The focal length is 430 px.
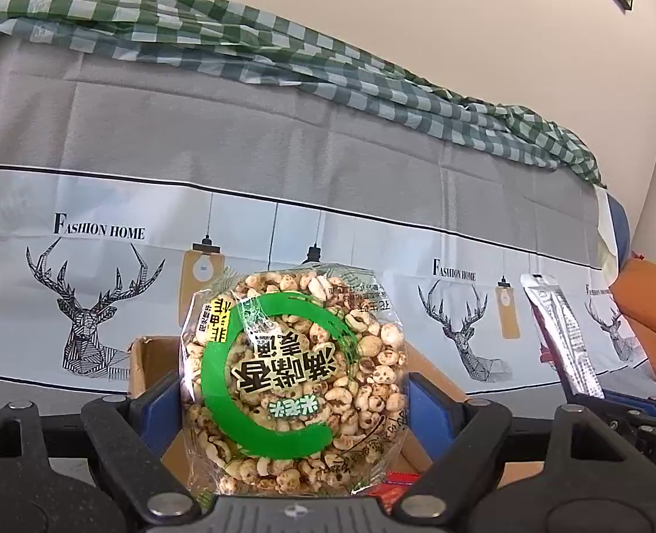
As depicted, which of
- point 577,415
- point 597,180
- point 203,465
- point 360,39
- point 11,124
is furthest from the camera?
point 597,180

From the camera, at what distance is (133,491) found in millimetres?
59

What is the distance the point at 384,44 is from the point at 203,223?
564mm

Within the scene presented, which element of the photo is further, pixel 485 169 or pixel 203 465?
pixel 485 169

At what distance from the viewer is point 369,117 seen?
2.293ft

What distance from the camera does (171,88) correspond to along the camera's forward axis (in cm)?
53.4

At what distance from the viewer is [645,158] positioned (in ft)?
5.113

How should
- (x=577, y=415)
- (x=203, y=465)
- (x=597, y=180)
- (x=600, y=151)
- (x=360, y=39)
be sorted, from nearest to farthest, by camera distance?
(x=577, y=415)
(x=203, y=465)
(x=360, y=39)
(x=597, y=180)
(x=600, y=151)

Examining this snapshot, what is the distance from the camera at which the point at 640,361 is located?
3.081ft

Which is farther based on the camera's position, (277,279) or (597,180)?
(597,180)

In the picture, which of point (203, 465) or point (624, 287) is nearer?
point (203, 465)

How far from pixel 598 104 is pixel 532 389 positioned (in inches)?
44.19

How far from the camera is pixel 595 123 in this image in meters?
1.260

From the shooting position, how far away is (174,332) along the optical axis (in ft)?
1.782

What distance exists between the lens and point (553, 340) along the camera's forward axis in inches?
9.88

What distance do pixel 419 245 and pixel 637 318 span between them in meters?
0.865

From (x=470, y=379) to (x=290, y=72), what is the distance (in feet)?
1.908

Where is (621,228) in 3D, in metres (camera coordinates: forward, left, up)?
(1.279, -1.056, 0.141)

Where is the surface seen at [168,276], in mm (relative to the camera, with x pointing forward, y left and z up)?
(557, 216, -13)

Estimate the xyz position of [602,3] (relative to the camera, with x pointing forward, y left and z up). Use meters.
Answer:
(1.108, -1.020, 0.956)

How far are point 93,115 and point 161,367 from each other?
37.1 centimetres

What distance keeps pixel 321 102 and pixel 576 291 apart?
0.847 metres

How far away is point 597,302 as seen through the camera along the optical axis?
3.497 feet
